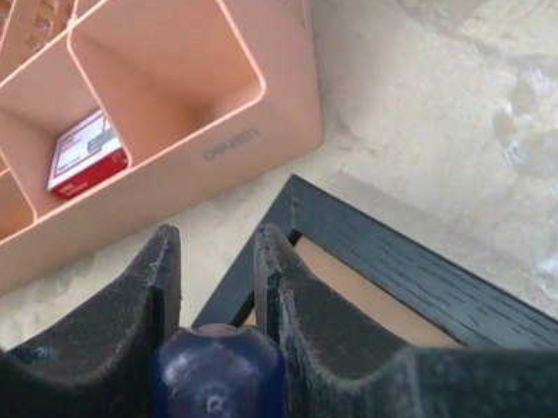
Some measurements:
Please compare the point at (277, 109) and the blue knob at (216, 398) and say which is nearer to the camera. blue knob at (216, 398)
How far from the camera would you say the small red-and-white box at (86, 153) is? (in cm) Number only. 32.2
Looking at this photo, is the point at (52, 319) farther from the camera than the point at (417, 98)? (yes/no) Yes
